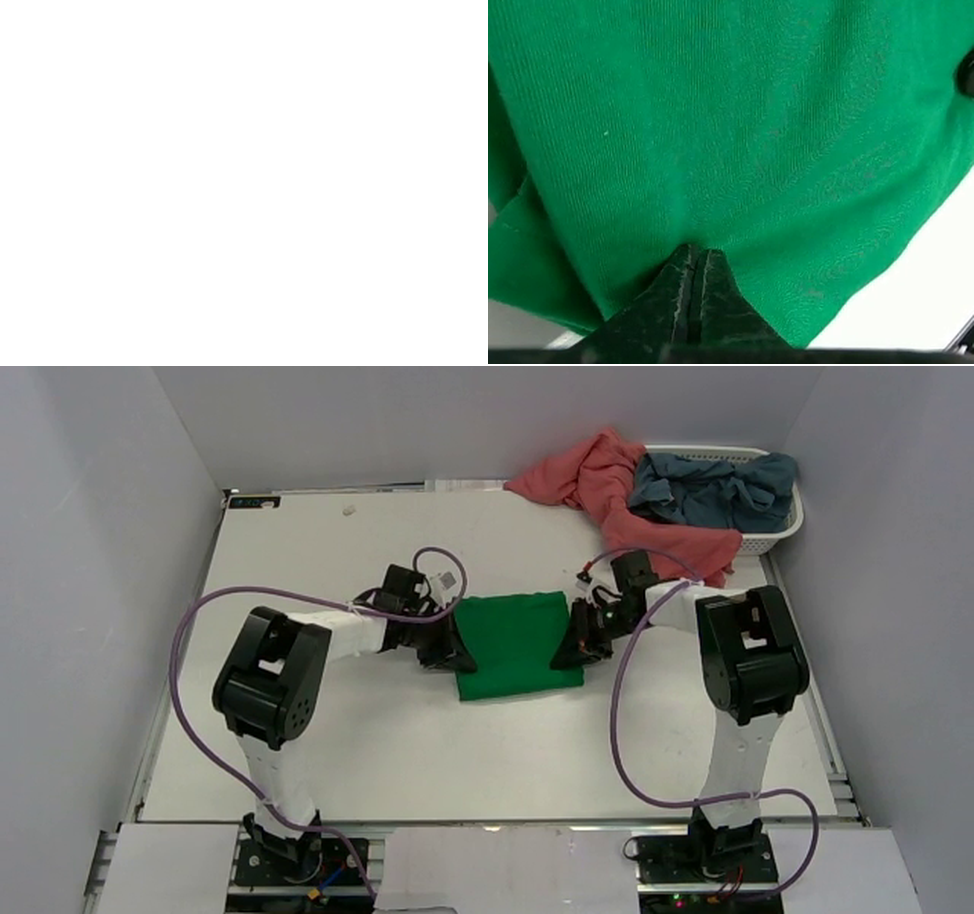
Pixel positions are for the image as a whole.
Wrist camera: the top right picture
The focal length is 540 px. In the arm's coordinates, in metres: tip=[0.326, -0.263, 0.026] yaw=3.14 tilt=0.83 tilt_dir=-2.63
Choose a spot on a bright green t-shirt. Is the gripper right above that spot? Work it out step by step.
Bright green t-shirt: pixel (745, 70)
Spot straight below the gripper: (699, 259)
Gap right in the picture ≈ 0.016 m
Gap up in the picture ≈ 0.049 m
Picture right, in the arm's axes = (cos(yaw), sin(yaw)) = (cos(3.14), sin(3.14)) = (-1.000, 0.002)
Picture up, in the arm's axes = (-sin(yaw), cos(yaw)) = (-0.002, -1.000)
Move = gap right × picture right + gap up × picture up = 0.016 × (-1.000, 0.002) + 0.049 × (-0.002, -1.000) = (-0.016, -0.049) m
Goal = tip + move = (0.326, -0.263) + (-0.016, -0.049) = (0.310, -0.312) m
Length of the move = √((-0.016)² + (-0.049)²) = 0.052 m
Lined up (within 0.02 m)? 0.052 ≥ 0.02, so no
